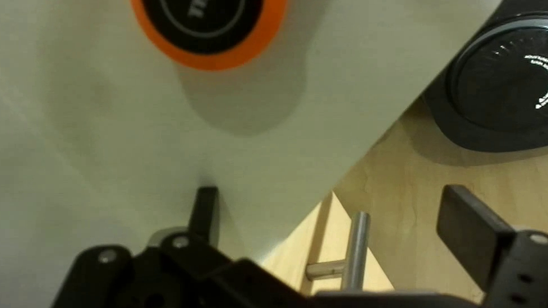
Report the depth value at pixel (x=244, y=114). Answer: It's roughly 14.0 cm from the lens.
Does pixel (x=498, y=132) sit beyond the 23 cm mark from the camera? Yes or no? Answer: Yes.
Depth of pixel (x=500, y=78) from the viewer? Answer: I'd estimate 50.1 cm.
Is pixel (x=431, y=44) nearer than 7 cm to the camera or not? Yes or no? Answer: No.
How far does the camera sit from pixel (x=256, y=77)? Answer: It's 13.4 cm away.
